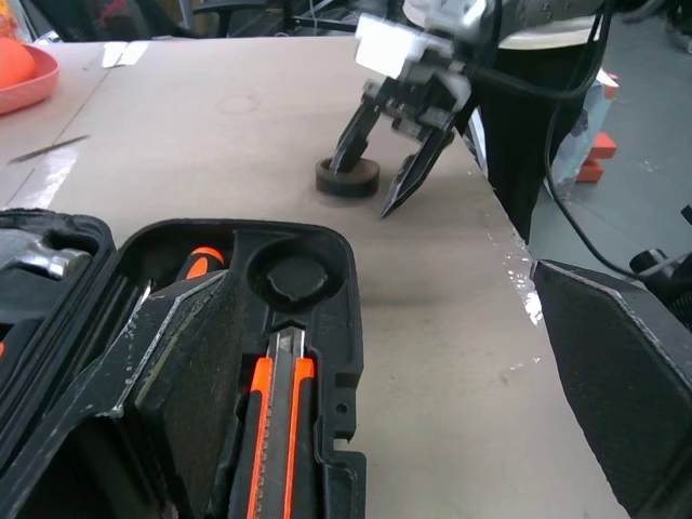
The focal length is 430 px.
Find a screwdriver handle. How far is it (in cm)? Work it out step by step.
Pixel: (205, 260)
Edges: (181, 267), (221, 254)
Size in the image = √((221 - 181)² + (267 - 254)²) = 42 px
True size ≈ 2.4 cm
Distance from the camera = focal length × true size / size in the image = 430 × 2.4 / 42 = 24.6 cm
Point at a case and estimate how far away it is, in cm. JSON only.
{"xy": [123, 404], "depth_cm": 5.5}
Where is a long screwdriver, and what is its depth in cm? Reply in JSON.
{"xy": [275, 481], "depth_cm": 16.6}
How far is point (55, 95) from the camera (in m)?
0.437
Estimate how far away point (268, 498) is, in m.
0.161
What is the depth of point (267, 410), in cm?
18.3
